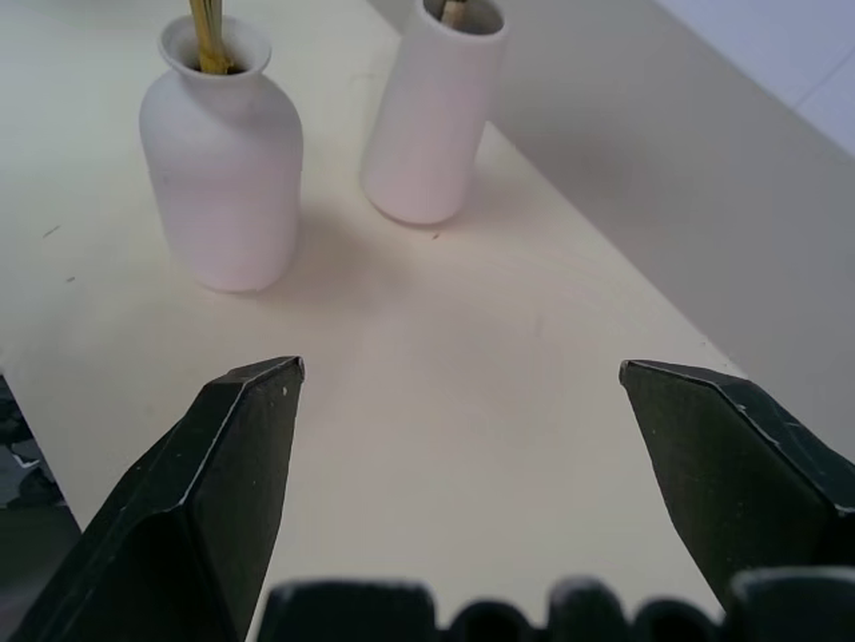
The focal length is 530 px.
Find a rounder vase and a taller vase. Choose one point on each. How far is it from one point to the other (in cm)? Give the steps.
Rounder vase: pixel (225, 159), depth ≈ 24.5 cm
Taller vase: pixel (430, 113), depth ≈ 33.8 cm
Offset in the image plane ≈ 11.4 cm
Depth offset = 33.8 - 24.5 = 9.3 cm
Distance = √(offset in the image plane² + depth offset²) = √(11.4² + 9.3²) = 14.7 cm
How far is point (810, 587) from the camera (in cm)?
4.8
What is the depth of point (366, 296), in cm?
35.9
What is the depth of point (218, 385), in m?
0.078
